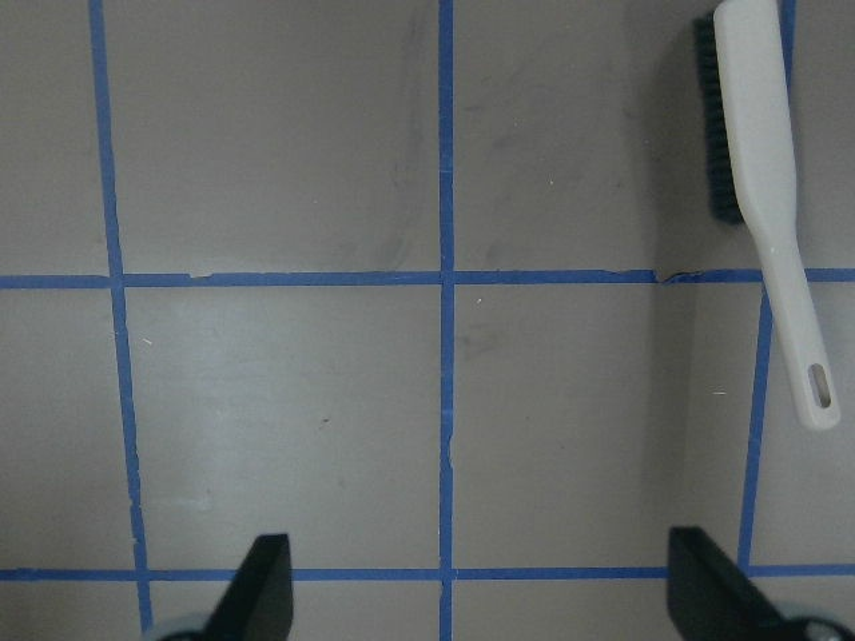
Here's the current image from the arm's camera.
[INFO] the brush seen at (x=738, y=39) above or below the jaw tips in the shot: above
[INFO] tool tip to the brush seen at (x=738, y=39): 368 mm
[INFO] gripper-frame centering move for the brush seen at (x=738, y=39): 178 mm to the right / 212 mm up
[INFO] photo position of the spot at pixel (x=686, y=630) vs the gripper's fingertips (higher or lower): lower
